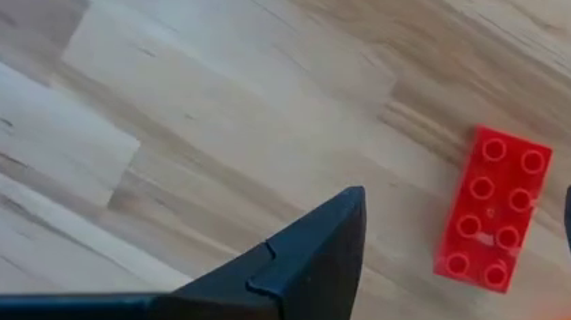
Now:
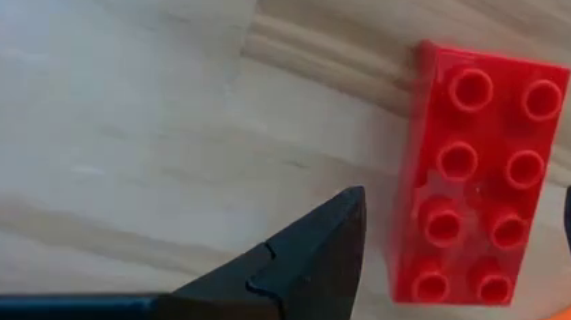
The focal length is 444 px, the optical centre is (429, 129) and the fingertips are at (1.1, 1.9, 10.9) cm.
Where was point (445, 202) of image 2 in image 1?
[471, 211]
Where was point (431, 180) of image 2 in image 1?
[465, 197]
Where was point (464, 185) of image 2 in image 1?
[484, 203]
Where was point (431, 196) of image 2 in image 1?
[464, 207]
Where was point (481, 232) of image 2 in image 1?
[491, 235]
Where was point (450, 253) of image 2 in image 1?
[470, 243]
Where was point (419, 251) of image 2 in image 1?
[451, 238]
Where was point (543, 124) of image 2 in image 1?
[533, 176]
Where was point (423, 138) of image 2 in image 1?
[464, 175]
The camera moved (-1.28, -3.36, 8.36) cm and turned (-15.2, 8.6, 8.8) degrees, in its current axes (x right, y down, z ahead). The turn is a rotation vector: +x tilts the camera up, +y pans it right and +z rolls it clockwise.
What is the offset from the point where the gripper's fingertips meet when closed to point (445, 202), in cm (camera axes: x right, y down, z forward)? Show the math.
In image 1: (471, 211)
Lens distortion: small
With the camera's turn undone = (471, 211) rotated by (15.2, -8.6, -8.8) degrees = (407, 90)
Parallax in y = 90 - 202 = -112 px
Pixels from centre = 90 - 129 = -39 px
Depth = (focal length * move down - pixels from centre * move ahead) / parallax = (444 * (-3.36) - (-39) * 8.36) / (-112) = (-1491.84 - (-326.04)) / (-112) = -1165.8 / (-112) = 10.4 cm
Right of the camera = (x - centre x) * depth / focal length = (445 - 429) * 10.4 / 444 = 0.4 cm
Down from the camera = (y - centre y) * depth / focal length = (202 - 129) * 10.4 / 444 = 1.7 cm
Offset = (right, down, depth) - fingertips = (0.4, 1.7, 10.4) - (1.1, 1.9, 10.9) = (-0.7, -0.2, -0.5) cm
Would closing now pinch that exact spot? yes
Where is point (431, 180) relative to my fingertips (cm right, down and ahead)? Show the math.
In image 1: (465, 197)
Lens distortion: small
With the camera's turn undone = (465, 197) rotated by (15.2, -8.6, -8.8) degrees = (399, 78)
Parallax in y = 78 - 180 = -102 px
Pixels from centre = 78 - 129 = -51 px
Depth = (focal length * move down - pixels from centre * move ahead) / parallax = (444 * (-3.36) - (-51) * 8.36) / (-102) = (-1491.84 - (-426.36)) / (-102) = -1065.48 / (-102) = 10.4 cm
Right of the camera = (x - centre x) * depth / focal length = (431 - 429) * 10.4 / 444 = 0.0 cm
Down from the camera = (y - centre y) * depth / focal length = (180 - 129) * 10.4 / 444 = 1.2 cm
Offset = (right, down, depth) - fingertips = (0.0, 1.2, 10.4) - (1.1, 1.9, 10.9) = (-1.1, -0.7, -0.5) cm
Would closing now pinch that exact spot? yes
